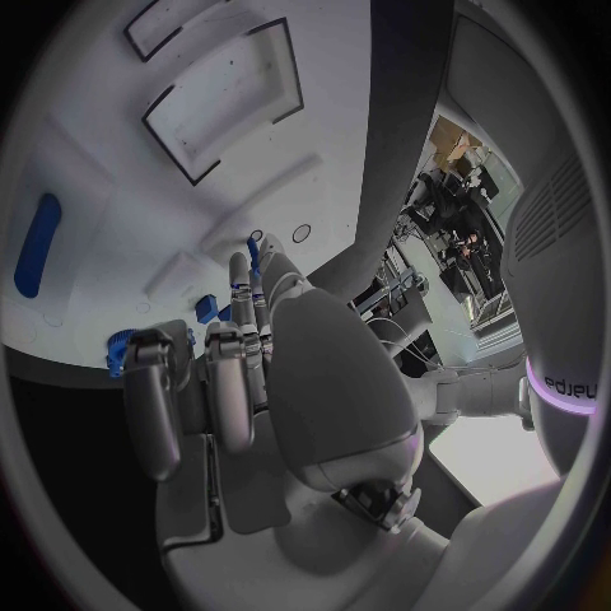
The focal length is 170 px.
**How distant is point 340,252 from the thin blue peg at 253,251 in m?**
roughly 0.175 metres

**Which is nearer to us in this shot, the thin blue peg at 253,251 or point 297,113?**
point 297,113

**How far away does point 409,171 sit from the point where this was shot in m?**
roughly 0.187 metres

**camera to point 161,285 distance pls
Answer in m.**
roughly 0.116 metres

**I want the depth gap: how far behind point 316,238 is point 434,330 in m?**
roughly 2.172 metres

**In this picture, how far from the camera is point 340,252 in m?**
roughly 0.271 metres

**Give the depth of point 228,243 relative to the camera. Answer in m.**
roughly 0.128 metres

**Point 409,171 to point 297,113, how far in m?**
roughly 0.202 metres

